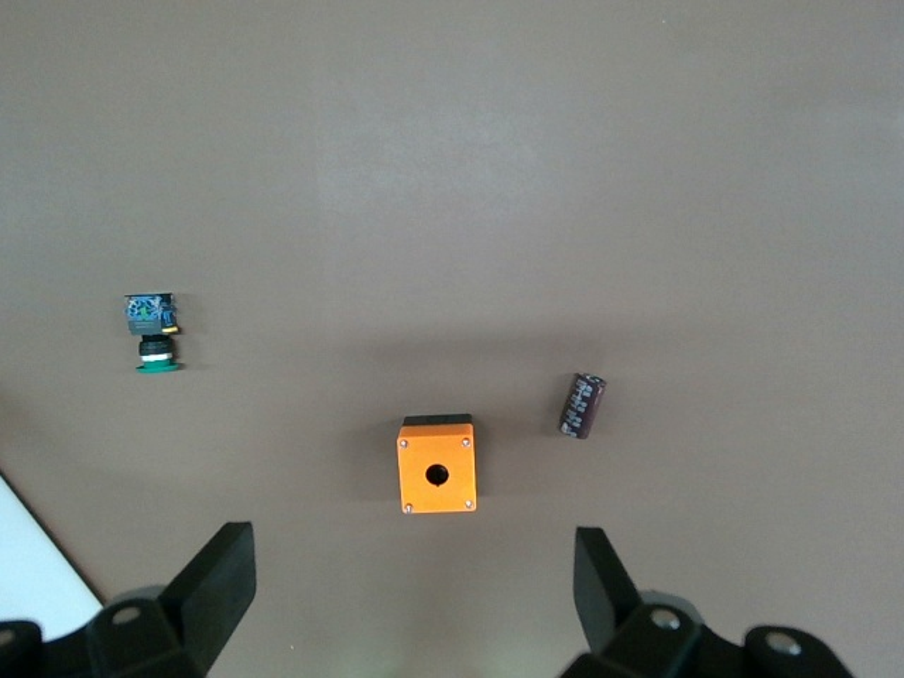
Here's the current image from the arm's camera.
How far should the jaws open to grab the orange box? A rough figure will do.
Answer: Close to 3 inches.
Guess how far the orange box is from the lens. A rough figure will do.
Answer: Looks like 20 inches.
